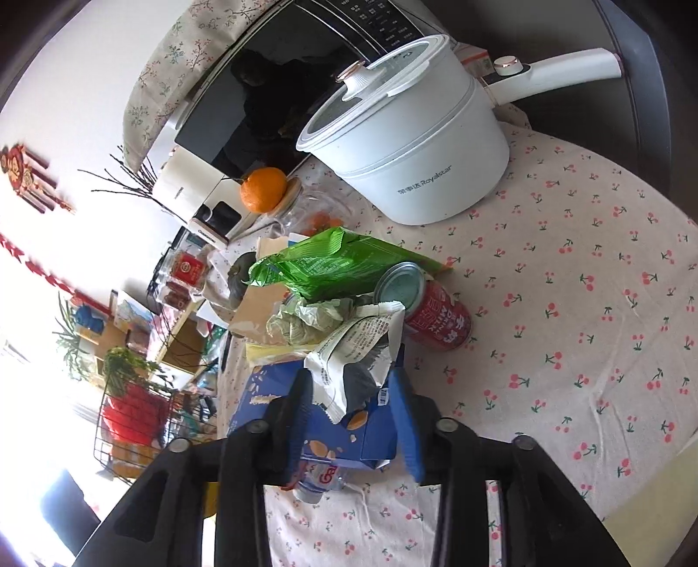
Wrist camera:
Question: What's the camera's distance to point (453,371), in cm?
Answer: 22.9 centimetres or so.

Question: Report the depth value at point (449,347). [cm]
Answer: Its depth is about 22.8 centimetres.

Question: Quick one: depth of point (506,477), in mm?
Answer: I'd say 62 millimetres.

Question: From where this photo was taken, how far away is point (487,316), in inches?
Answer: Somewhere near 8.9 inches.

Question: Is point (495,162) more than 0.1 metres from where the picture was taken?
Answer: yes

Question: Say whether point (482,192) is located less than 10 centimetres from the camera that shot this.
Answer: no

